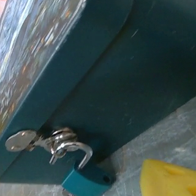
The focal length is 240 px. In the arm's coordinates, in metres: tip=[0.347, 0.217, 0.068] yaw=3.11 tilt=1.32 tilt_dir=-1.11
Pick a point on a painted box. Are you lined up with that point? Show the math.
Painted box: at (114, 46)
Where the gripper would land if it went straight down: (166, 181)
Offset right in the image: about 0.039 m (measured parallel to the ground, though from here the point appears left of the landing spot)
Offset up in the image: about 0.032 m
Image right, in the arm's axes = (cos(yaw), sin(yaw)) = (cos(3.11), sin(3.11)) = (-1.000, 0.032)
Image up, in the arm's axes = (-sin(yaw), cos(yaw)) = (-0.032, -1.000)
Move = offset right * image right + offset up * image up = 0.039 * (-1.000, 0.032) + 0.032 * (-0.032, -1.000) = (-0.040, -0.031) m
New position = tip + move = (0.347, 0.217) + (-0.040, -0.031) = (0.307, 0.186) m
Distance to move = sqrt((-0.040)^2 + (-0.031)^2) = 0.051 m
Lined up (within 0.02 m)? 0.051 >= 0.02, so no
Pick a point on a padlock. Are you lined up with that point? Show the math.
Padlock: at (88, 181)
Where the gripper would land if it went straight down: (166, 181)
Offset right in the image: about -0.041 m
Offset up in the image: about 0.005 m
Image right, in the arm's axes = (cos(yaw), sin(yaw)) = (cos(3.11), sin(3.11)) = (-1.000, 0.032)
Image up, in the arm's axes = (-sin(yaw), cos(yaw)) = (-0.032, -1.000)
Move = offset right * image right + offset up * image up = -0.041 * (-1.000, 0.032) + 0.005 * (-0.032, -1.000) = (0.041, -0.006) m
New position = tip + move = (0.347, 0.217) + (0.041, -0.006) = (0.388, 0.211) m
Distance to move = sqrt(0.041^2 + (-0.006)^2) = 0.041 m
Lined up (within 0.02 m)? 0.041 >= 0.02, so no
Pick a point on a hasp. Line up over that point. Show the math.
Hasp: at (54, 141)
Where the gripper would land if it went straight down: (166, 181)
Offset right in the image: about -0.021 m
Offset up in the image: about 0.018 m
Image right, in the arm's axes = (cos(yaw), sin(yaw)) = (cos(3.11), sin(3.11)) = (-1.000, 0.032)
Image up, in the arm's axes = (-sin(yaw), cos(yaw)) = (-0.032, -1.000)
Move = offset right * image right + offset up * image up = -0.021 * (-1.000, 0.032) + 0.018 * (-0.032, -1.000) = (0.020, -0.019) m
New position = tip + move = (0.347, 0.217) + (0.020, -0.019) = (0.367, 0.198) m
Distance to move = sqrt(0.020^2 + (-0.019)^2) = 0.028 m
Lined up before moving (within 0.02 m)? 0.028 >= 0.02, so no
